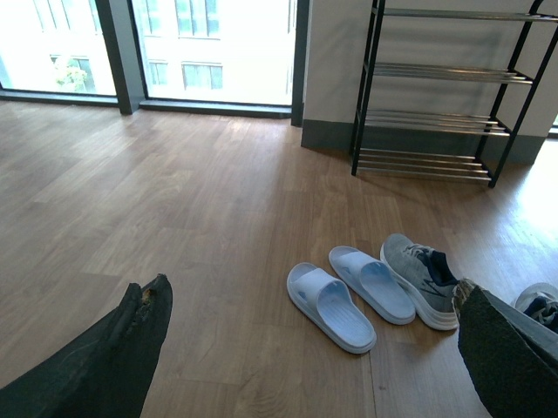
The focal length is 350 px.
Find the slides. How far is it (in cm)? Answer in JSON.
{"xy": [330, 306], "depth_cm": 69.2}
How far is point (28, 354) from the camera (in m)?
0.626
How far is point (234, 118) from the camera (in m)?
1.730
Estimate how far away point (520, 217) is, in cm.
100.1
